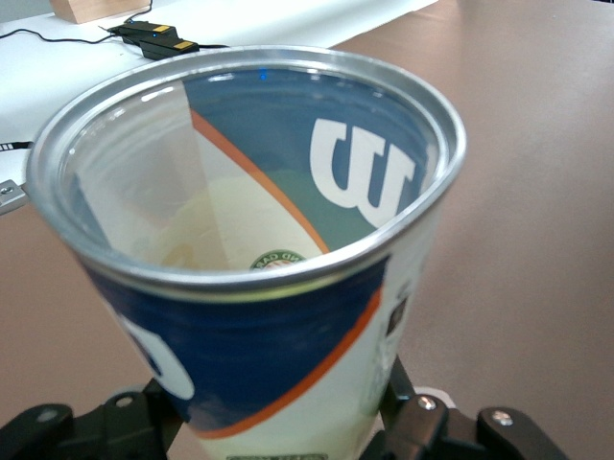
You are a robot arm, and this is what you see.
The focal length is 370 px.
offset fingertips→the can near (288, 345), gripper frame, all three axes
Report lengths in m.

0.006 meters right, 0.048 meters up and 0.086 meters back

